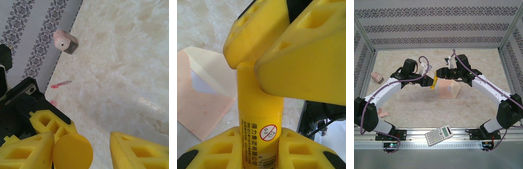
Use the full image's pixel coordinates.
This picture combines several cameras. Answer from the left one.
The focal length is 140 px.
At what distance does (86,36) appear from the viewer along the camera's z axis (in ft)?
1.72

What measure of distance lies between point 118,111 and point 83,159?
0.27m

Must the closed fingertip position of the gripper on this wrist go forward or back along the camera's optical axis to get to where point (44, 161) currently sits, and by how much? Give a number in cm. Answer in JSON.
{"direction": "back", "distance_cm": 2.2}

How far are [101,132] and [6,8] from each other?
1.904ft

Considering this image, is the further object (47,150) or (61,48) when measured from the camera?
(61,48)

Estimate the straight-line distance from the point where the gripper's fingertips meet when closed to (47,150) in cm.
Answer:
2.6

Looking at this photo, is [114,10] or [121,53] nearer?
[121,53]

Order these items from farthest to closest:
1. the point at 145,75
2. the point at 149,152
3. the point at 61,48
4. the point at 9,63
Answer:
the point at 61,48, the point at 145,75, the point at 9,63, the point at 149,152

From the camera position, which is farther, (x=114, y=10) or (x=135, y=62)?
(x=114, y=10)

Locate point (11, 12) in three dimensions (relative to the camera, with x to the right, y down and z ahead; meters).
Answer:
(-0.293, -0.292, 0.549)

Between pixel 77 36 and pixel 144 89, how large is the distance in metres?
0.38

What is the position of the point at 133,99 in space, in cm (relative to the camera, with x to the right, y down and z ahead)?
(11.3, 3.4, 32.0)

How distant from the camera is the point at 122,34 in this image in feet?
1.29

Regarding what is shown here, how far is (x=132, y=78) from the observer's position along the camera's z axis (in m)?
0.34

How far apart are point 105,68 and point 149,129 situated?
202 millimetres

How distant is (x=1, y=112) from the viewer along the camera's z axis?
0.413 feet

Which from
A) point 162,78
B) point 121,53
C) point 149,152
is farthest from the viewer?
point 121,53

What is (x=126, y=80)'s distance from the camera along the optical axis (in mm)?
347

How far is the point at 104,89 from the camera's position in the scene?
39.3 cm

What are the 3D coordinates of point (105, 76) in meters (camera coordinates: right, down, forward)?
(0.060, -0.022, 0.403)

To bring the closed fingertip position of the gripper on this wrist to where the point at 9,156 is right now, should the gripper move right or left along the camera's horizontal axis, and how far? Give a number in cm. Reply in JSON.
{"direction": "left", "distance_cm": 3.4}

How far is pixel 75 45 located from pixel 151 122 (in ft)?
1.28

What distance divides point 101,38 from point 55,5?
13.12 inches

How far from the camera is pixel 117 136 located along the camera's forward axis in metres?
0.08

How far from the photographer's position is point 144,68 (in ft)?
1.05

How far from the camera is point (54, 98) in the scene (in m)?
0.59

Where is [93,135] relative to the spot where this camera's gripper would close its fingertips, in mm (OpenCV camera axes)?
(26, 103, 287)
